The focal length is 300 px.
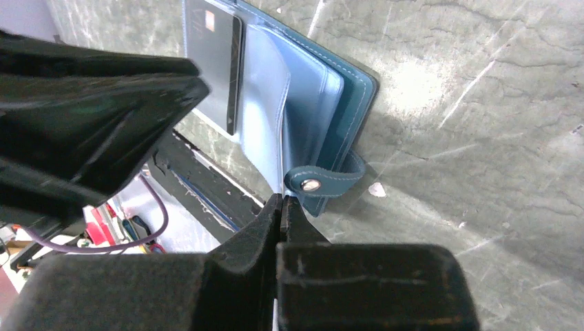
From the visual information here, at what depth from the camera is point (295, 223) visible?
10.1 cm

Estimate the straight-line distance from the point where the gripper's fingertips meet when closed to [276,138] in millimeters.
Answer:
43

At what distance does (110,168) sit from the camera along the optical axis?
0.511 ft

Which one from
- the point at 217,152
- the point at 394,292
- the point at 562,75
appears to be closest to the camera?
the point at 394,292

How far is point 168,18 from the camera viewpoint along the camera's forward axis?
0.24 meters

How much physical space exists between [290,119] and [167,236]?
50.9 centimetres

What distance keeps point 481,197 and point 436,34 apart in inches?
2.66

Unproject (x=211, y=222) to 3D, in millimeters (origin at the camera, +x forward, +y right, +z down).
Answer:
(350, -100, 68)

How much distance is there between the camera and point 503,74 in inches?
3.94

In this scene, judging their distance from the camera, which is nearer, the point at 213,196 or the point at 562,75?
the point at 562,75

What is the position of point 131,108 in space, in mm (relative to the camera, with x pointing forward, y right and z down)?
(142, -79, -26)

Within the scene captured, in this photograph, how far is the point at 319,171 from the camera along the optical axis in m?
0.14

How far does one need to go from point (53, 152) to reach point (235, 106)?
0.11 meters

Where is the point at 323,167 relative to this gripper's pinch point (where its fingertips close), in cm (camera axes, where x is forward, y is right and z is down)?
(1.9, 2.0, -1.7)

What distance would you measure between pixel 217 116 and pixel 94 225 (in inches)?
53.70

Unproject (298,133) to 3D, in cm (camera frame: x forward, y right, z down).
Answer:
(16.7, 0.1, -1.7)

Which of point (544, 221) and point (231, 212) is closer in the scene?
point (544, 221)

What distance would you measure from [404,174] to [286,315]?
0.415 ft

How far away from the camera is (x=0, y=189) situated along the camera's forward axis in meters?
0.12

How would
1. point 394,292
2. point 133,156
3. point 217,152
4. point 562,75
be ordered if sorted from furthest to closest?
point 217,152
point 133,156
point 562,75
point 394,292

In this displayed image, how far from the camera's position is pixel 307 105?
155mm

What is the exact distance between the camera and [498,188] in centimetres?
11.6

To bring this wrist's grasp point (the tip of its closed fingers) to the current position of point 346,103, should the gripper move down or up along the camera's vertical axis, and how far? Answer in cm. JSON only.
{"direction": "up", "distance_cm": 4.7}

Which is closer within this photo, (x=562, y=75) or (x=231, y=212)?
(x=562, y=75)

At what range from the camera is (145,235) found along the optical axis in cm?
69.4

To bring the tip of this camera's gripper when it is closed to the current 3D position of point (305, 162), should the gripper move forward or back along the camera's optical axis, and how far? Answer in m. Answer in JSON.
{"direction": "forward", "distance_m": 0.021}
